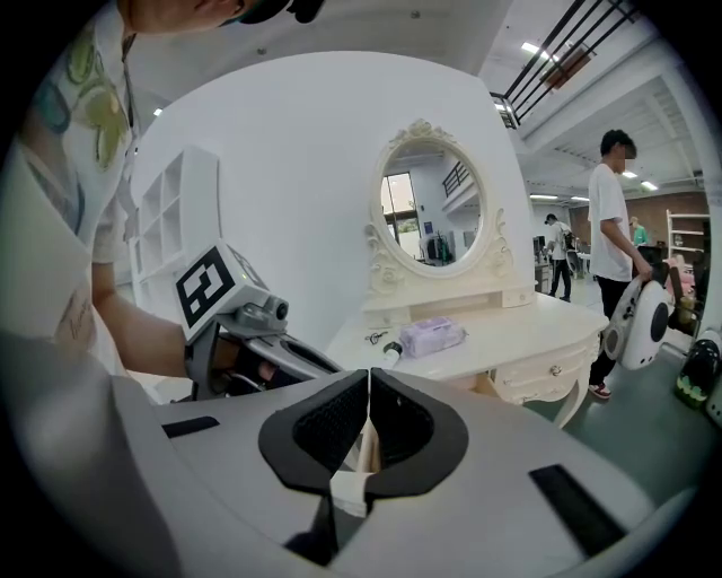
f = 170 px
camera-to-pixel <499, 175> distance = 57.8 cm
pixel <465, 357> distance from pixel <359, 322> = 45.4 cm
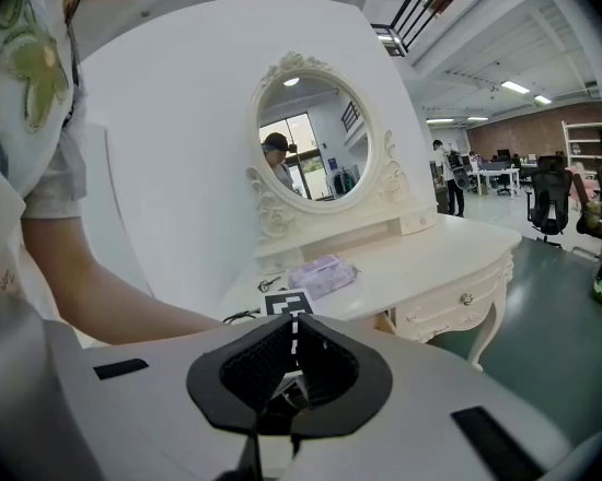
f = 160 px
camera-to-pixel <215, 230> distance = 68.6 cm
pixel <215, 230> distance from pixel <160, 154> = 48.6 cm
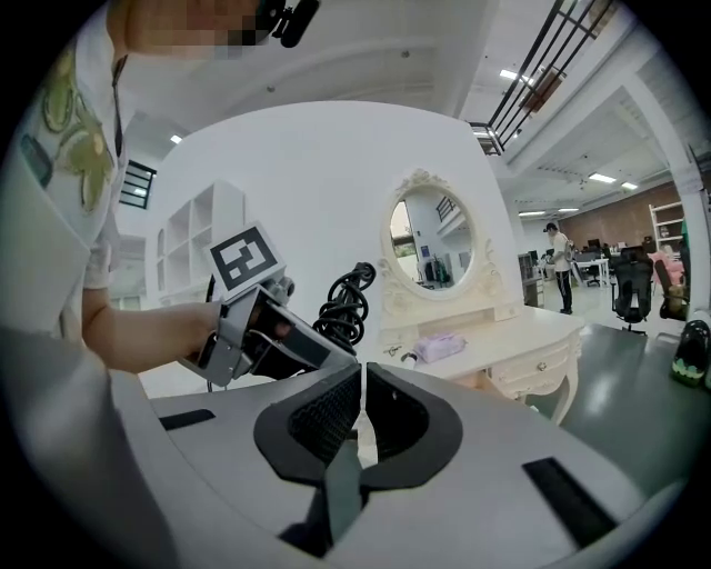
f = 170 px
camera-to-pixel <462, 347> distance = 51.1 cm
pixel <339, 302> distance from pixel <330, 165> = 105.1 cm
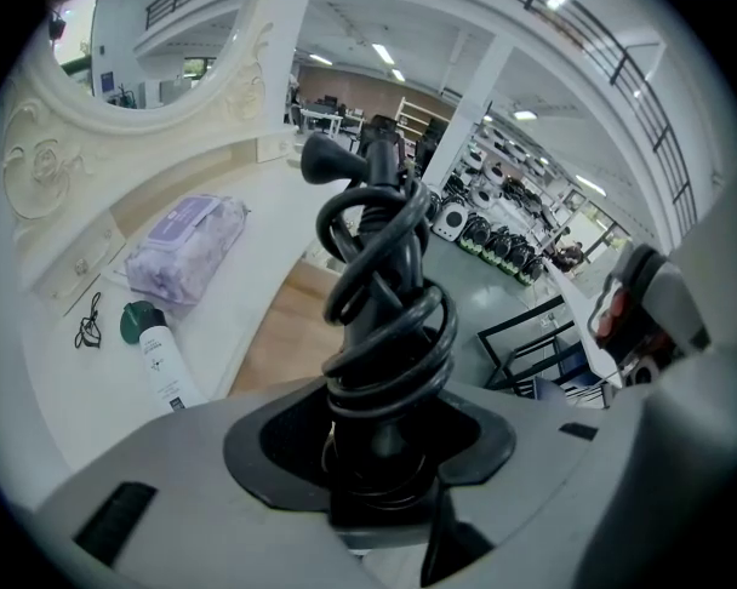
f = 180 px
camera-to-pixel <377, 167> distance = 8.3 cm
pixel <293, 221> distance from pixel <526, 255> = 274.7 cm
